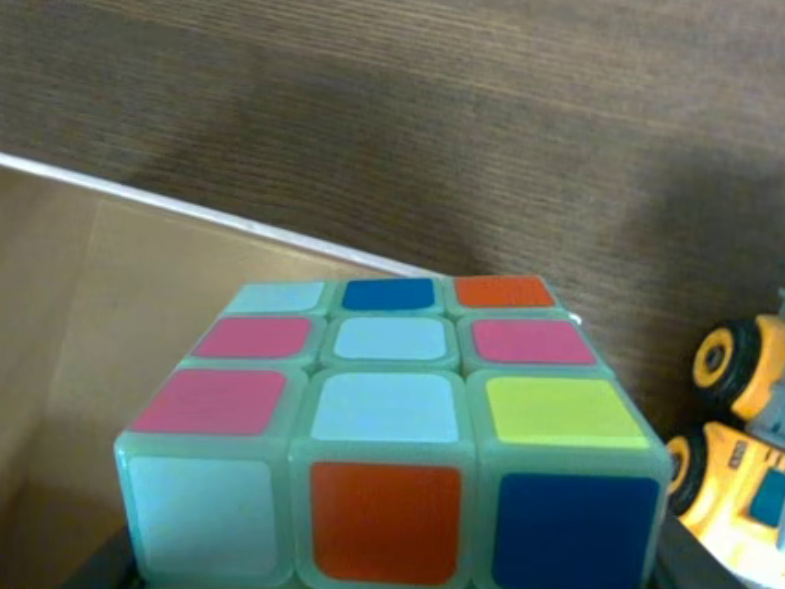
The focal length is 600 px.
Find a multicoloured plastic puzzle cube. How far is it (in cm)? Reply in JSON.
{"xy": [389, 444], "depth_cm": 6.4}
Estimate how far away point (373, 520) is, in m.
0.066
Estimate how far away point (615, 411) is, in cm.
6.8
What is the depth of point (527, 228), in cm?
24.1
